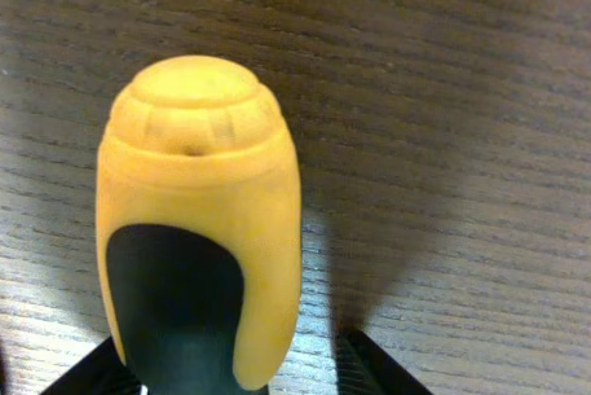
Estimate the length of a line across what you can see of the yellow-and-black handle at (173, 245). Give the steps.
Physical size ≈ 2.6 cm
Opposite edges: (98, 245), (299, 245)
Size in pixels = 299 − 98 = 201 px
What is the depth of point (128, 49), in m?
0.066
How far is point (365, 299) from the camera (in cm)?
8.8
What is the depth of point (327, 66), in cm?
6.7
